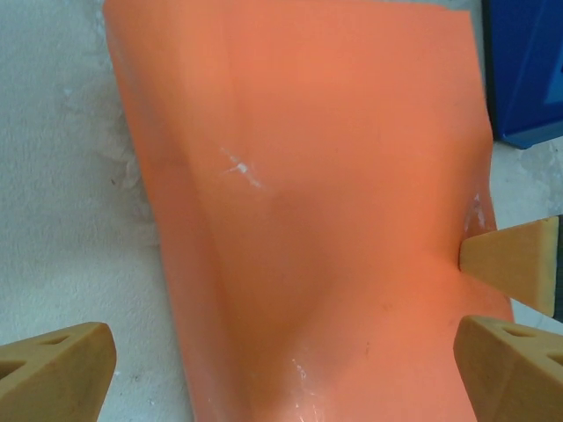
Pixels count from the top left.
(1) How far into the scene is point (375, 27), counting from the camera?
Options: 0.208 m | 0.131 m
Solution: 0.131 m
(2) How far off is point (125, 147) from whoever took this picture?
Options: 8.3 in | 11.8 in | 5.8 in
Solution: 5.8 in
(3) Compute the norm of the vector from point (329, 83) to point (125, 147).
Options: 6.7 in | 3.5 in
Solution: 3.5 in
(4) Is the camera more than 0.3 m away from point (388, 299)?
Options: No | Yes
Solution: No
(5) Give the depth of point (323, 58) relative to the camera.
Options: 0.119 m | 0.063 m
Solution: 0.119 m
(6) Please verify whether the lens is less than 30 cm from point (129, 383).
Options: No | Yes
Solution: Yes
